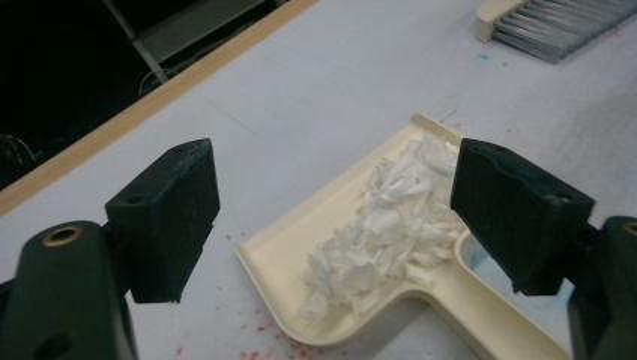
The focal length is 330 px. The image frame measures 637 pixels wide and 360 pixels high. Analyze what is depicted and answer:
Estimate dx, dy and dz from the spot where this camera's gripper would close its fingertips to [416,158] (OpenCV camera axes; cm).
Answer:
(5.6, -0.9, 9.4)

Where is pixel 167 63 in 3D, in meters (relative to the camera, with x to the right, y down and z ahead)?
(-0.735, -0.568, 1.577)

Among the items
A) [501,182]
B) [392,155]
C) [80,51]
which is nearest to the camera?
[501,182]

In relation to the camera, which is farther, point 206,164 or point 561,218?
point 206,164

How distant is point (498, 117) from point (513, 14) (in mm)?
128

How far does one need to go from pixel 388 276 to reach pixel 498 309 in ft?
0.198

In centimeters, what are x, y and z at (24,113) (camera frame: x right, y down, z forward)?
(-130.6, -29.9, 143.8)

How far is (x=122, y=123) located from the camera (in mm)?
426

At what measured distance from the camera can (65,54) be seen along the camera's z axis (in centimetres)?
139.6

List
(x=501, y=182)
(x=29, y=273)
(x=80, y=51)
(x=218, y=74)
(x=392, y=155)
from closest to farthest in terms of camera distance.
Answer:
(x=29, y=273), (x=501, y=182), (x=392, y=155), (x=218, y=74), (x=80, y=51)

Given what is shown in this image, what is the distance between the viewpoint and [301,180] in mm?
267

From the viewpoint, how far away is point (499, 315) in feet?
0.566

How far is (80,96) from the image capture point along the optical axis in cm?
151.2

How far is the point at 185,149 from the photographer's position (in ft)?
0.319

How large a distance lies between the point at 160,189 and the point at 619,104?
30.6 centimetres

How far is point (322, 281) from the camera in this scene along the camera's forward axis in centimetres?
19.0

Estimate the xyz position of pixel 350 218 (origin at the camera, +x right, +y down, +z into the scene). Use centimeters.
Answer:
(2.3, 2.7, 23.3)

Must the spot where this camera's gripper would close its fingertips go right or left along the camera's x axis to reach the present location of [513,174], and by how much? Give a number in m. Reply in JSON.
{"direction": "right", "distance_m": 0.044}

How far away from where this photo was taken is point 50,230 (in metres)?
0.070

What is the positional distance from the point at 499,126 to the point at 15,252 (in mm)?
437

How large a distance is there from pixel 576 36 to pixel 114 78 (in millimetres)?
1764

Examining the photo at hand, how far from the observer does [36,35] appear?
4.325 ft

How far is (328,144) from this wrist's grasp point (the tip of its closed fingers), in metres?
0.180

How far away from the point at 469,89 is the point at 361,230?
0.572 feet

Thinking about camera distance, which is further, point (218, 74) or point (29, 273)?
point (218, 74)

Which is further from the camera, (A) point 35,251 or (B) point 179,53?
(B) point 179,53

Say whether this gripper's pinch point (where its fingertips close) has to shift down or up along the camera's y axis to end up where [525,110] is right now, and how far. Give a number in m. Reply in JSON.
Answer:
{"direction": "up", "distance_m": 0.050}
